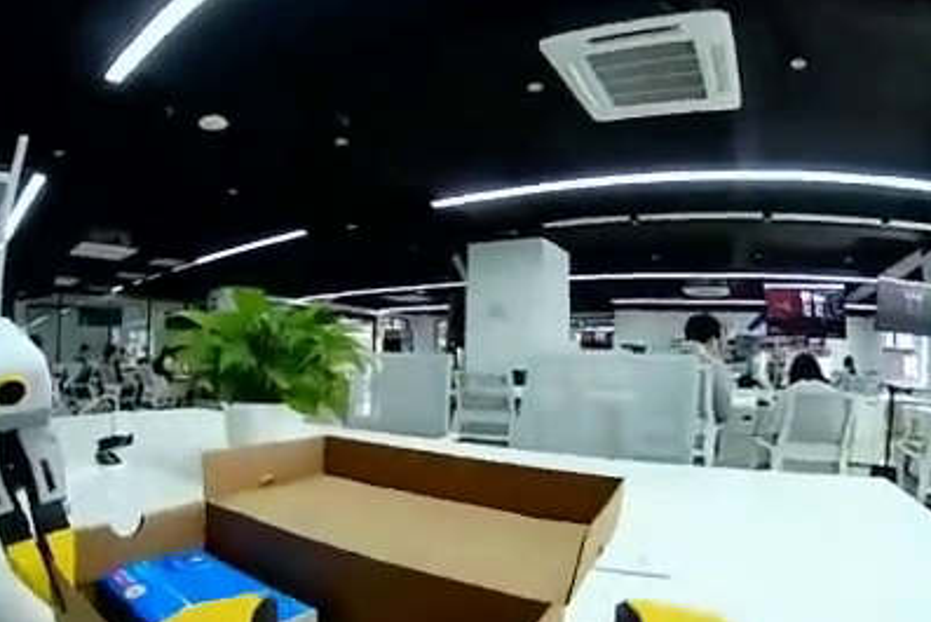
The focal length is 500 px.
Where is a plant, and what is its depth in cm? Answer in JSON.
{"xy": [261, 350], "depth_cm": 82.2}
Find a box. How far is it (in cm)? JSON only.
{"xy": [439, 566], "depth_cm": 26.9}
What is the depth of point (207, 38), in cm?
199.8
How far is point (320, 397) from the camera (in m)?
0.86
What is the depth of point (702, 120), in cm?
252.6
